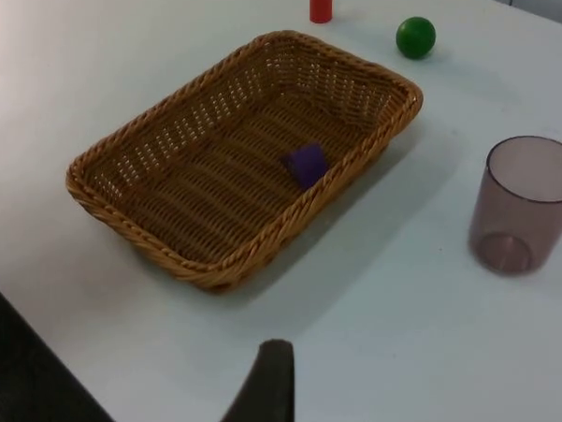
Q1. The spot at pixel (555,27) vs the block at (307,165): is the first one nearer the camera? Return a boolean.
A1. false

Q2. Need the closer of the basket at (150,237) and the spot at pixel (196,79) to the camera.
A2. basket at (150,237)

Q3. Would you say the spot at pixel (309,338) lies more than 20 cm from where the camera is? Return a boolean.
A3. true

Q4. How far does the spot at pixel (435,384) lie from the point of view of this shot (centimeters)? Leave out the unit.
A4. 40.7

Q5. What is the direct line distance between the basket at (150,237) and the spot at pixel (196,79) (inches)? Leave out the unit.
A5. 8.0

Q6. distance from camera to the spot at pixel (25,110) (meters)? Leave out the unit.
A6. 0.648

